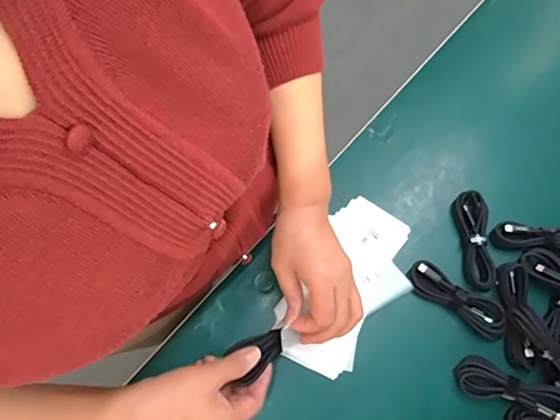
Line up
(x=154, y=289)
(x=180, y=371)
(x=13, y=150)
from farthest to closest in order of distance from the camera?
1. (x=180, y=371)
2. (x=154, y=289)
3. (x=13, y=150)

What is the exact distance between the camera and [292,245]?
1.331 feet

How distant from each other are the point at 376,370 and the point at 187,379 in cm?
21.1

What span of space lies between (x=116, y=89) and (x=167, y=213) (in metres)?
0.065

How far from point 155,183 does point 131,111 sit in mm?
36

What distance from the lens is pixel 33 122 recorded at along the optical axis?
0.176 metres

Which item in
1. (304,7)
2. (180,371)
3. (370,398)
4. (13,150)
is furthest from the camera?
(370,398)

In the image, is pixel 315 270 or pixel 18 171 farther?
pixel 315 270

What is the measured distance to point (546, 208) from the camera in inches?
22.82

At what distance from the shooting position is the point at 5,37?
0.163 metres

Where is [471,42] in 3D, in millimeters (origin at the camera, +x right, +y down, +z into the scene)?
(271, -236, 642)

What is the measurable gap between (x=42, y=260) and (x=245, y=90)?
0.125m

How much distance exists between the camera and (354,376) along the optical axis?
1.592ft

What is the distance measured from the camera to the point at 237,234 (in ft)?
1.322

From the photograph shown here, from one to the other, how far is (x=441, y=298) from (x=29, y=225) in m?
0.429

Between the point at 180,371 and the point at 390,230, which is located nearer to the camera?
the point at 180,371

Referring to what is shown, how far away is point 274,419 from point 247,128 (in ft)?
1.176

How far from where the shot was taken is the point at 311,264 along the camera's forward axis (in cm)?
39.8

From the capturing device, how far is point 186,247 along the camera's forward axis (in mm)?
252

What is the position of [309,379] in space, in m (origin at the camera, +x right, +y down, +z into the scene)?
(0.031, 0.182, 0.488)

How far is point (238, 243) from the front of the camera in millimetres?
416

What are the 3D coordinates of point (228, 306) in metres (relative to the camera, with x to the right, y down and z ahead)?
(-0.058, 0.110, 0.516)

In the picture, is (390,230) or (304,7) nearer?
(304,7)
